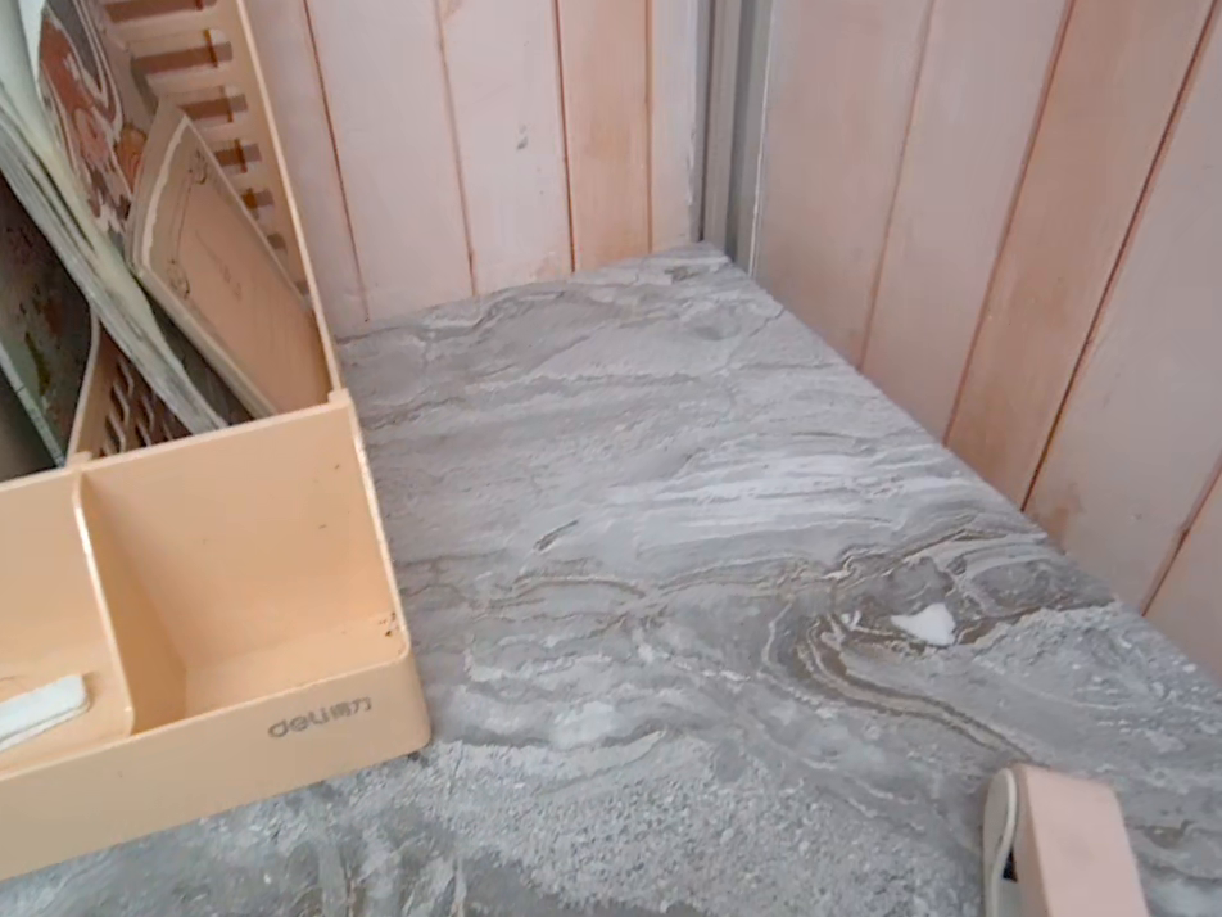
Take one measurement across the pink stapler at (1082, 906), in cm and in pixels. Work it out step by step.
Real span ≈ 4.2 cm
Endpoints: (982, 908), (1148, 906)
Span in pixels = √((1148 − 982)² + (908 − 906)²) = 166 px
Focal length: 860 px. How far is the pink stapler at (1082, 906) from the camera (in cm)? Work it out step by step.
Depth = focal length × real span / span in pixels = 860 × 4.2 / 166 = 21.8 cm
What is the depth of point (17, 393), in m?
0.28
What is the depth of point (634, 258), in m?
0.59
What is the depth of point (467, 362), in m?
0.51
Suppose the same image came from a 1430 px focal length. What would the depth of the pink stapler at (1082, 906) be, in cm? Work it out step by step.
Depth = focal length × real span / span in pixels = 1430 × 4.2 / 166 = 36.2 cm
